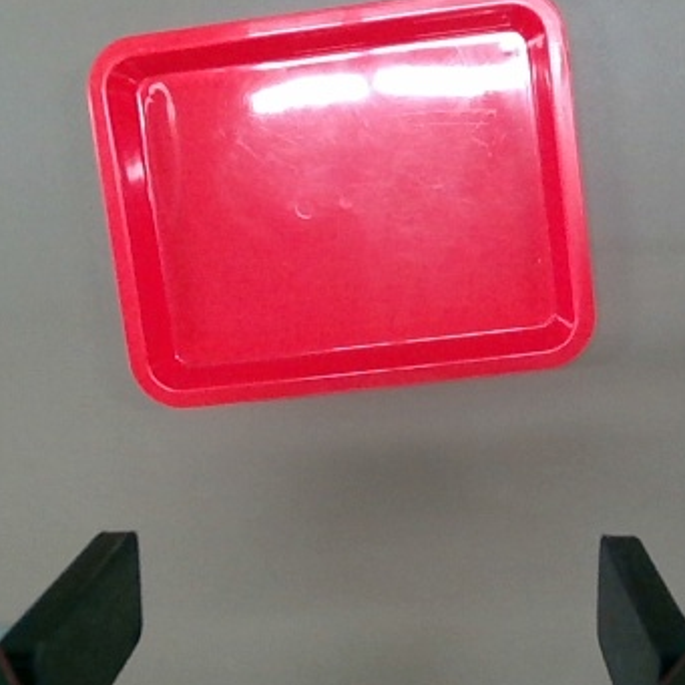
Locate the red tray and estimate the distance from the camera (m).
344,382, 0.551 m
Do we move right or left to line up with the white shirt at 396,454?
not visible
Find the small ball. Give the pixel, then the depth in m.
small ball not visible
